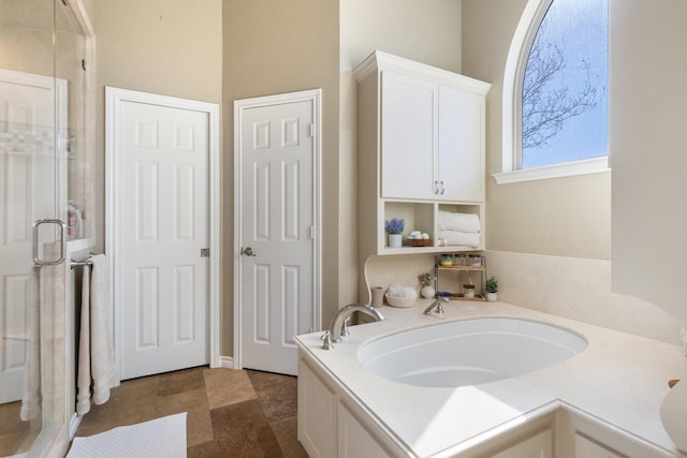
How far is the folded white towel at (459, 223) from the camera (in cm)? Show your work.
Opposite edges: (437, 220), (480, 224)
Actual span: about 32.0 cm
Apparent span = sqrt((480 - 437)^2 + (224 - 220)^2) = 43 px
Focal length: about 310 px
Distance from the camera = focal length * actual span / apparent span = 310 * 32.0 / 43 = 230.7 cm
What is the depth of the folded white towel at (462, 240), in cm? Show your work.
Opposite edges: (438, 237), (480, 240)
Actual span: about 31.6 cm
Apparent span = sqrt((480 - 438)^2 + (240 - 237)^2) = 42 px
Distance from the camera = focal length * actual span / apparent span = 310 * 31.6 / 42 = 233.2 cm
